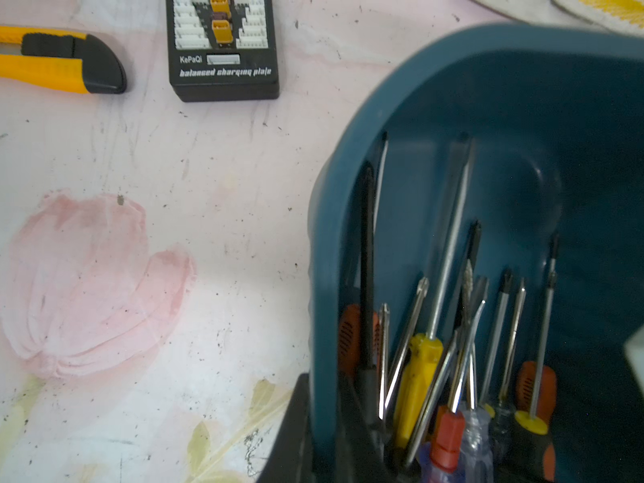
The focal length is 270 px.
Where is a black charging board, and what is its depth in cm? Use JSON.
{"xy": [216, 71], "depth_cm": 17.5}
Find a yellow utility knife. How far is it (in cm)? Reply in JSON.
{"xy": [47, 57], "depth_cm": 16.7}
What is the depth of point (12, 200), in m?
0.171
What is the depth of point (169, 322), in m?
0.173
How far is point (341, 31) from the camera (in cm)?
20.8
